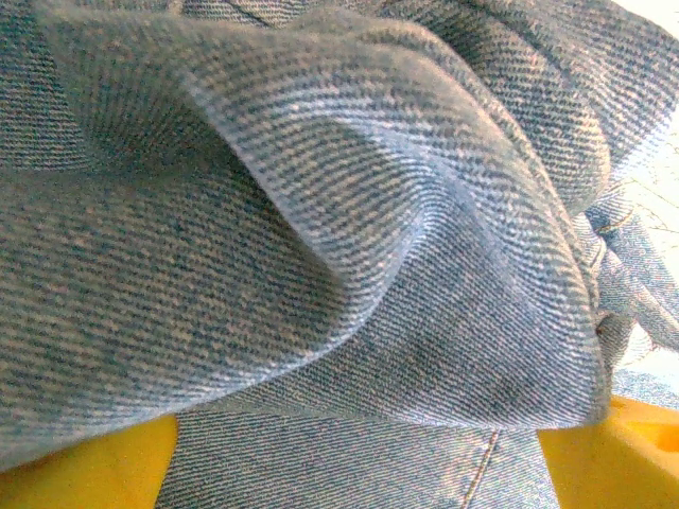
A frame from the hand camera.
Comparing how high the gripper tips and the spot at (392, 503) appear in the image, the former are higher.
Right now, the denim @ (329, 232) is 45 millimeters from the gripper tips.
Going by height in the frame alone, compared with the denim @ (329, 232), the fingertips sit lower.
